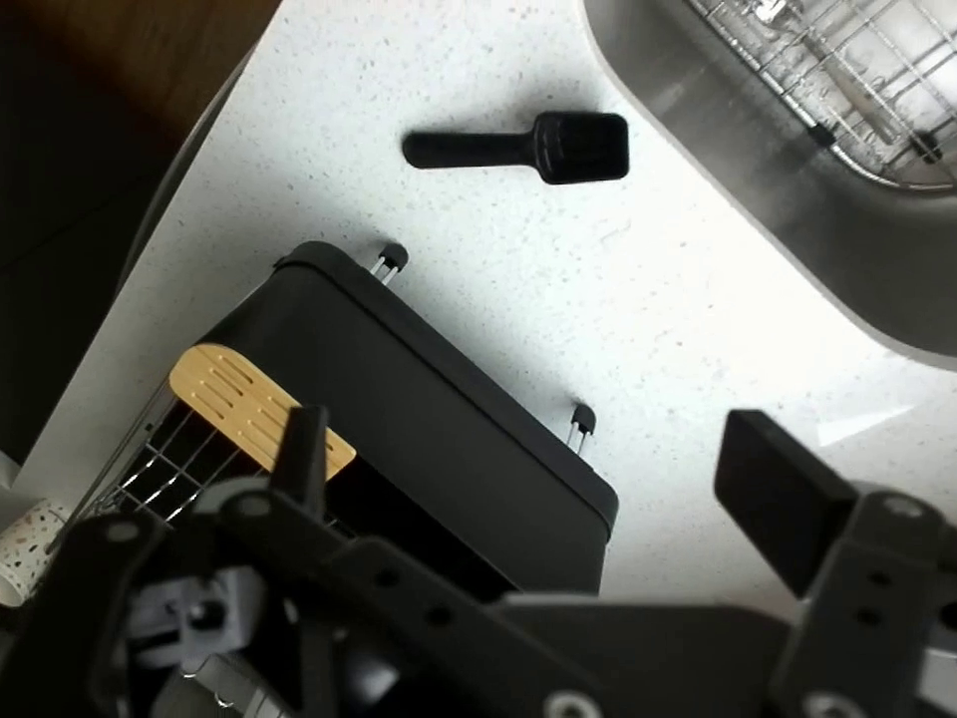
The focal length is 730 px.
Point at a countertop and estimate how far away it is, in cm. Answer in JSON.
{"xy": [700, 289], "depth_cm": 48.2}
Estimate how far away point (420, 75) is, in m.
0.47
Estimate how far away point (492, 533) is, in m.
0.43
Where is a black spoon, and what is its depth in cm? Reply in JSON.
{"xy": [524, 150], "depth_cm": 45.0}
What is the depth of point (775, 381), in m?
0.50
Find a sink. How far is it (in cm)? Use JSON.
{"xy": [887, 259], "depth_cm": 56.2}
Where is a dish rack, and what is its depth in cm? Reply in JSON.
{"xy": [439, 419], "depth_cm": 46.3}
